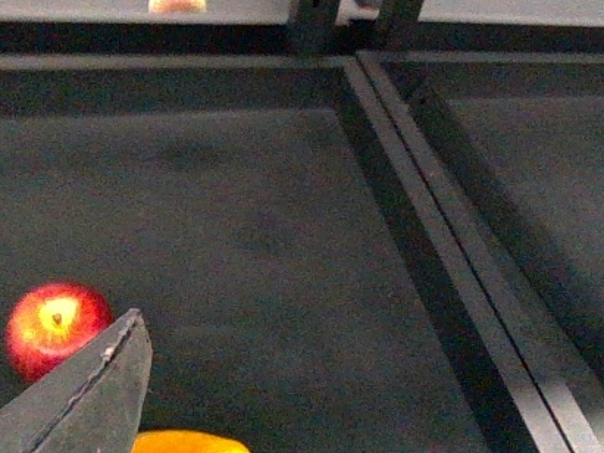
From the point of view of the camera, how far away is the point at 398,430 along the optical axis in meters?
0.508

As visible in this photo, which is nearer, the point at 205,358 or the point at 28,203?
the point at 205,358

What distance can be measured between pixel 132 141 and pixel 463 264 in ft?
1.292

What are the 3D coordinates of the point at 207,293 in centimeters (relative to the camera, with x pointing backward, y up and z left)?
(-56.5, -6.3, 8.9)

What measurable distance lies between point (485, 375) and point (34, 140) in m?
0.529

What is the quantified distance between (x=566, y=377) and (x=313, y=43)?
19.45 inches

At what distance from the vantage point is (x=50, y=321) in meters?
0.453

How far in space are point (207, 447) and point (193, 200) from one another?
0.936 ft

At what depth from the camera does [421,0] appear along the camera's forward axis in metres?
0.756

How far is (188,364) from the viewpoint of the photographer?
1.689ft

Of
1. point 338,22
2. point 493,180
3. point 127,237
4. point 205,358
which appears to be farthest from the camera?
point 338,22

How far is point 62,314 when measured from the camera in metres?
0.457

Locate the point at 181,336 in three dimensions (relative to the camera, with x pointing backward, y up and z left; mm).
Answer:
(-531, -97, 107)

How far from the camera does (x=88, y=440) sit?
82 millimetres

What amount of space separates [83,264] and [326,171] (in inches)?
11.47

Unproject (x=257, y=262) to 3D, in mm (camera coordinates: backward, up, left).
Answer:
(-598, -36, 44)

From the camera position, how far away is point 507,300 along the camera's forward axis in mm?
530

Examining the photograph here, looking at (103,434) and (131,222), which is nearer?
(103,434)

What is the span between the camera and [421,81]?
0.806m

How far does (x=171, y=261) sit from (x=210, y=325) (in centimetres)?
8.2

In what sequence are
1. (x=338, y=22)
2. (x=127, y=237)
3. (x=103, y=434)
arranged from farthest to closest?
1. (x=338, y=22)
2. (x=127, y=237)
3. (x=103, y=434)

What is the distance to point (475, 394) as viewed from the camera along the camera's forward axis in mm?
518

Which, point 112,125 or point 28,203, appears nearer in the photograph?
point 28,203
